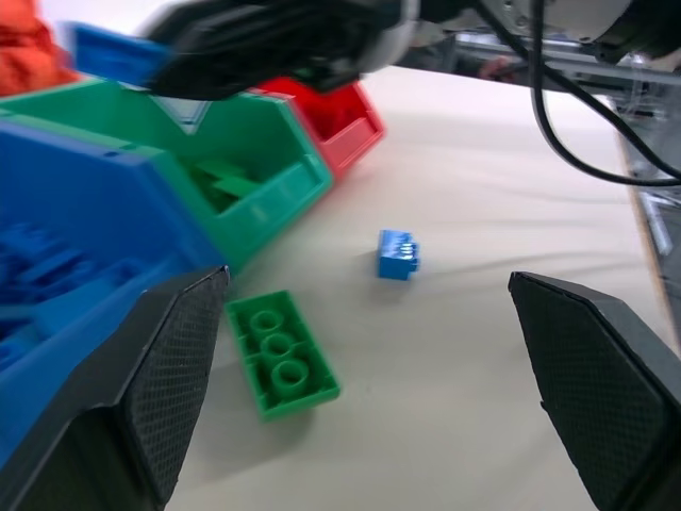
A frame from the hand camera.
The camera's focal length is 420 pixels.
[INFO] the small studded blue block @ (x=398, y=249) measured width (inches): 1
